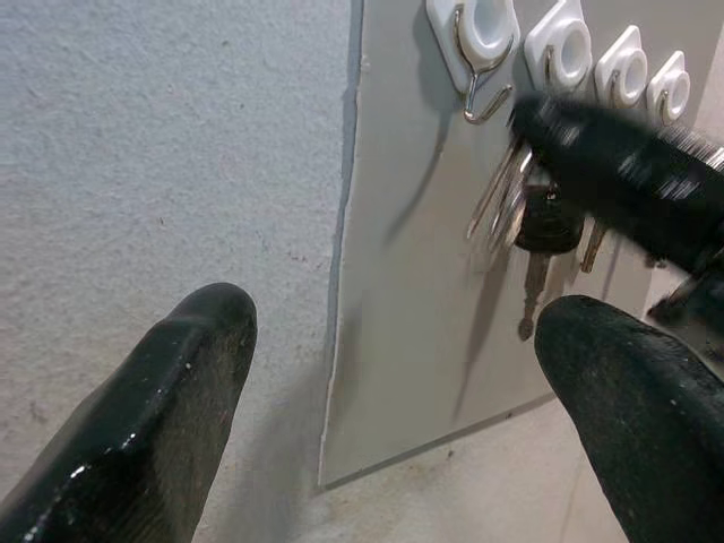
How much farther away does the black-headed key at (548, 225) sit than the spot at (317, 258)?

~47 mm

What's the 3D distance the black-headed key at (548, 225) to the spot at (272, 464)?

~166 mm

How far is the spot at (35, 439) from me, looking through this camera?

~135 mm

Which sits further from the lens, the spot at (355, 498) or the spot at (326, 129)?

The spot at (355, 498)

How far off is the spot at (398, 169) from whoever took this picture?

~182 mm

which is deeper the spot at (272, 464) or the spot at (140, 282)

The spot at (272, 464)

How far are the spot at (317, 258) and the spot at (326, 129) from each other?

~47 mm

